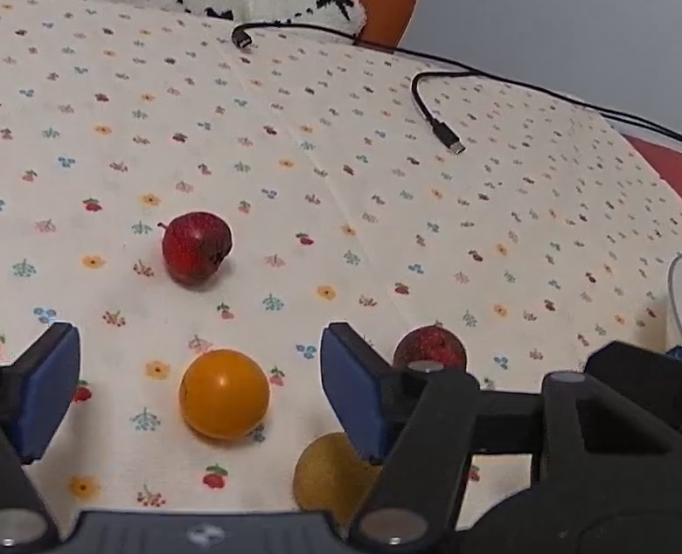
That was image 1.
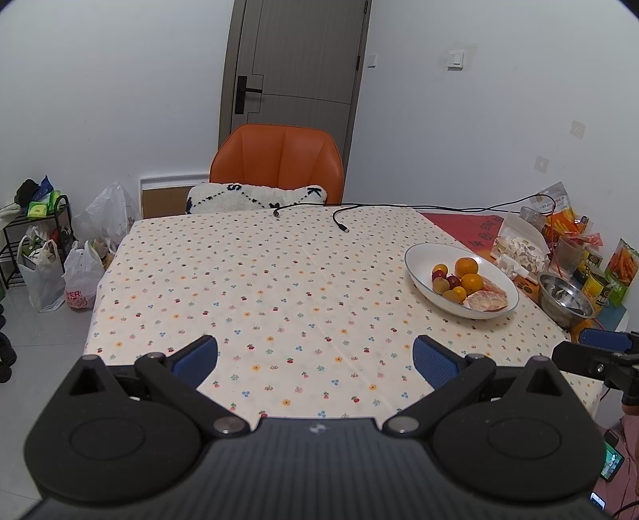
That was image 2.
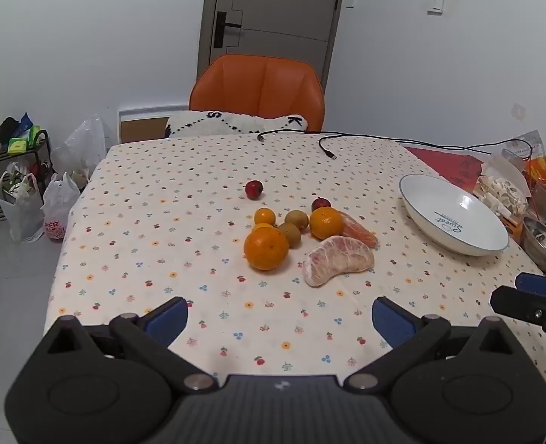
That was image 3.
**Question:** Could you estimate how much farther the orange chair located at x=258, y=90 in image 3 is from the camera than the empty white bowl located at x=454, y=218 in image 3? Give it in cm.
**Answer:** ~55.4cm

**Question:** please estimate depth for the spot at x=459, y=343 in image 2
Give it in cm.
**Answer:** ~35.1cm

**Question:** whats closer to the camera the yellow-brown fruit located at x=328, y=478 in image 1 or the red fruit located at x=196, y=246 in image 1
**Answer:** the yellow-brown fruit

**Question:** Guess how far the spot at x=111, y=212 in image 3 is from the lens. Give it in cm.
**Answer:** ~32.0cm

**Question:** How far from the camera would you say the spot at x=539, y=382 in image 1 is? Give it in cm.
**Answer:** ~26.4cm

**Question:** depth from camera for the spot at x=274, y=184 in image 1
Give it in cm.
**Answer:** ~29.4cm

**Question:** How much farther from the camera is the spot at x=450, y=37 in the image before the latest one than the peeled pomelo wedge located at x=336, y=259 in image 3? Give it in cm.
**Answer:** 69.5cm

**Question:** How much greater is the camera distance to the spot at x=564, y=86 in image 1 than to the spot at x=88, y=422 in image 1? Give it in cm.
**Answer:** ~107.2cm

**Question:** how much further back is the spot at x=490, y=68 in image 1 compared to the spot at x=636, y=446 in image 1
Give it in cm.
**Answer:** ~132.4cm

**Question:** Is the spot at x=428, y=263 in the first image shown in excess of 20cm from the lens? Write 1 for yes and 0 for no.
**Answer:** 1

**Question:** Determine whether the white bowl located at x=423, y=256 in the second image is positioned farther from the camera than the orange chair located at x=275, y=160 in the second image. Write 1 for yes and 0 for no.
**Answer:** 0

